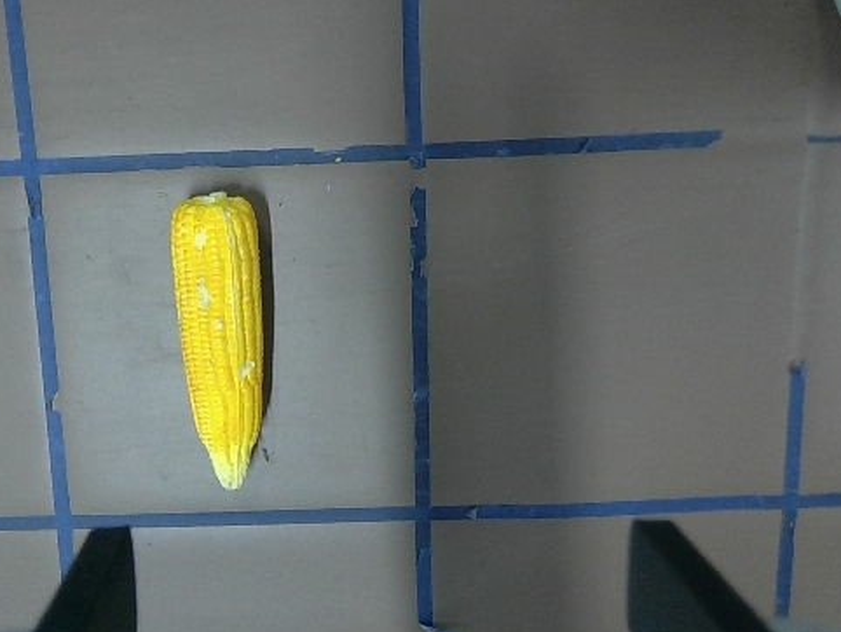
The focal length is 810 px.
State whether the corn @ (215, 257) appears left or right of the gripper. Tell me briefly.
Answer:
The corn? left.
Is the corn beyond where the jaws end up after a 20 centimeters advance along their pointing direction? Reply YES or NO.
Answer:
YES.
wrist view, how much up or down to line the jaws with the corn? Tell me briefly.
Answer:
Target offset 2.1 centimeters up.
